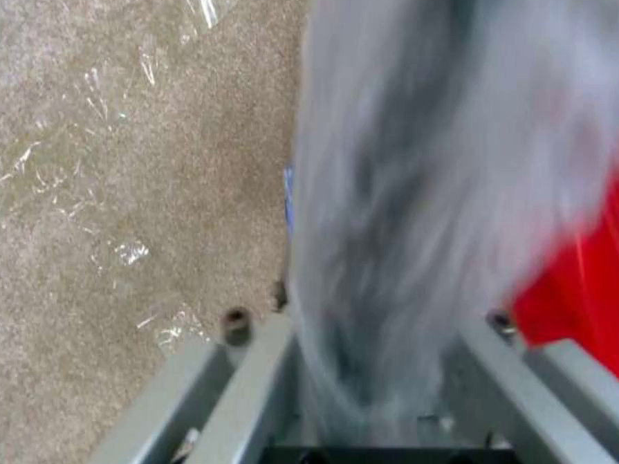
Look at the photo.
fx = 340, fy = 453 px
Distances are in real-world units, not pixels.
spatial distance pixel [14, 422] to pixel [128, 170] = 0.204 meters
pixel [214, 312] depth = 0.317 meters
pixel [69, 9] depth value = 0.296 meters
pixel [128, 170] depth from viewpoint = 0.306 meters
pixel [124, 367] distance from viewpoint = 0.315 meters
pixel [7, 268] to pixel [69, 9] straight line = 0.182 meters
